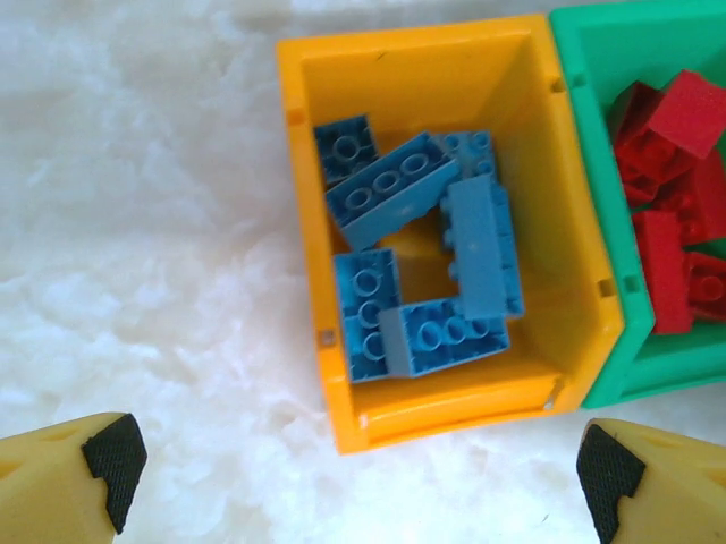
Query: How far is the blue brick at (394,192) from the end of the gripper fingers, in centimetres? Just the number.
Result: 14.4
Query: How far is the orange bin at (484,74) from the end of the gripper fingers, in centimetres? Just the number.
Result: 19.1
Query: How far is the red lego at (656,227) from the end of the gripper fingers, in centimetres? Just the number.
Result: 21.4
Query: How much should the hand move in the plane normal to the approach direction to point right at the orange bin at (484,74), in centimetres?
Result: right 6.1; up 6.5
